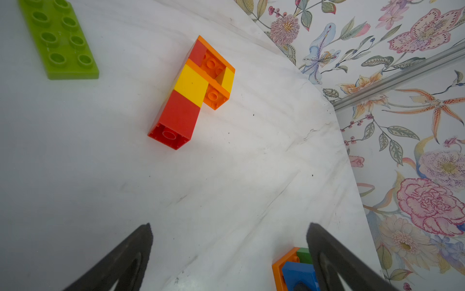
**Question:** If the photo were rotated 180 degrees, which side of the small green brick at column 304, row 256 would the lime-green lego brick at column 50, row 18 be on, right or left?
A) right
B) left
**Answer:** A

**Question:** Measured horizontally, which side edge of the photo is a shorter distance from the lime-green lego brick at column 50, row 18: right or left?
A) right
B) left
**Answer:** B

